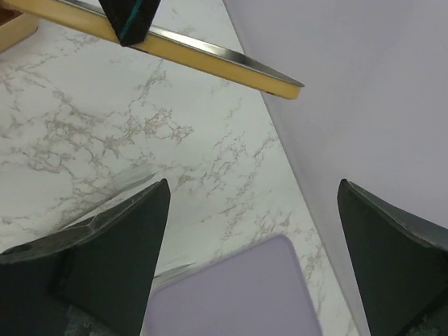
<question>Looking at the gripper, is the lilac tray at (x=234, y=302) off to its left or its right?</question>
<answer>left</answer>
<question>How far is the lilac tray at (x=234, y=302) from where the picture was taken? Give it in cm.</question>
<answer>48.2</answer>
